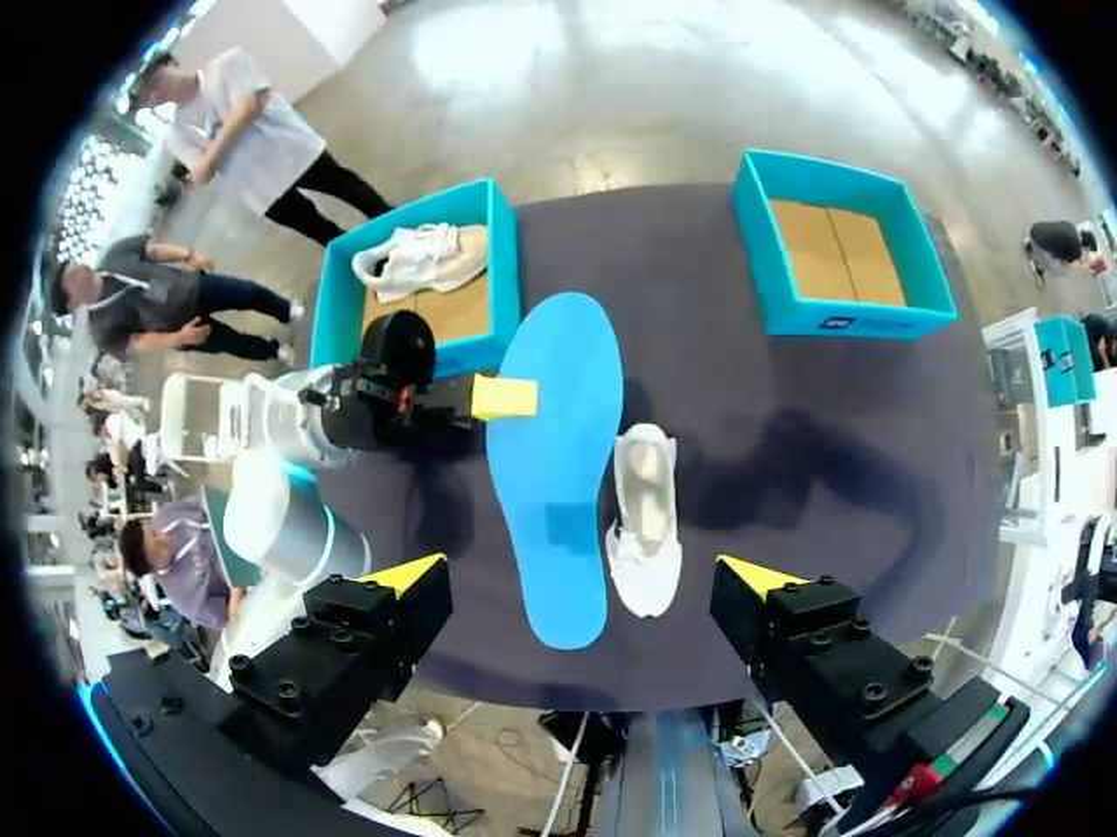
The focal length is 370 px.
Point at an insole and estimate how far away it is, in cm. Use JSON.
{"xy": [548, 457], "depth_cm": 23.0}
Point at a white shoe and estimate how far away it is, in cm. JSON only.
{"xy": [641, 544], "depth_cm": 45.1}
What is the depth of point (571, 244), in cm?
60.4
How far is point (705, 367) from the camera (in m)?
0.557
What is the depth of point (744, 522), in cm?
53.0
